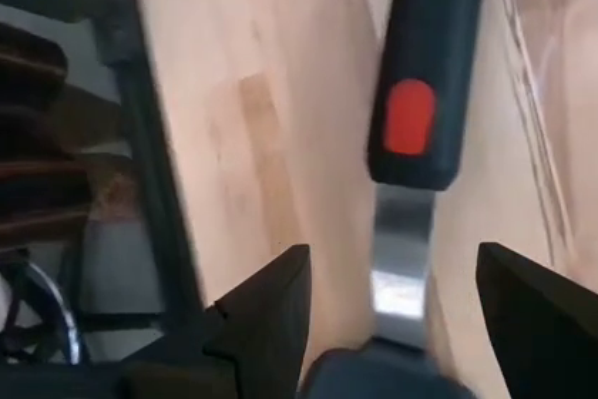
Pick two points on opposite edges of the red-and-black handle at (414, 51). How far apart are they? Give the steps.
True span ~ 2.4 cm
Opposite edges: (383, 47), (473, 60)
Span in pixels = sqrt((473 - 383)**2 + (60 - 47)**2) = 91 px
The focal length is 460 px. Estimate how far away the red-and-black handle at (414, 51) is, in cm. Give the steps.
Distance from the camera = focal length * true span / span in pixels = 460 * 2.4 / 91 = 12.1 cm
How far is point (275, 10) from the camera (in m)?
0.167
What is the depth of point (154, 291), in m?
0.198
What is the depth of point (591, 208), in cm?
13.3
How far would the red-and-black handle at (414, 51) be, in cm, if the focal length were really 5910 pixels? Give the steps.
Distance from the camera = focal length * true span / span in pixels = 5910 * 2.4 / 91 = 155.9 cm
